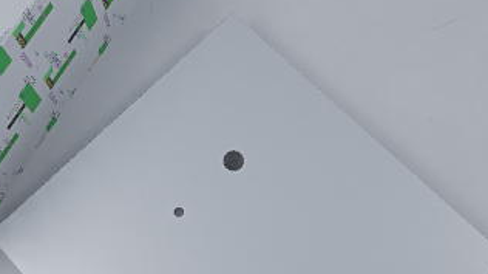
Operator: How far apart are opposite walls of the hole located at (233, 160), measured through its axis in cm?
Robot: 1 cm
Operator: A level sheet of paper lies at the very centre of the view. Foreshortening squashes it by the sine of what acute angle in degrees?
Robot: 74 degrees
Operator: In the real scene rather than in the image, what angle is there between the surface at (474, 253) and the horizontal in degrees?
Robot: 0 degrees
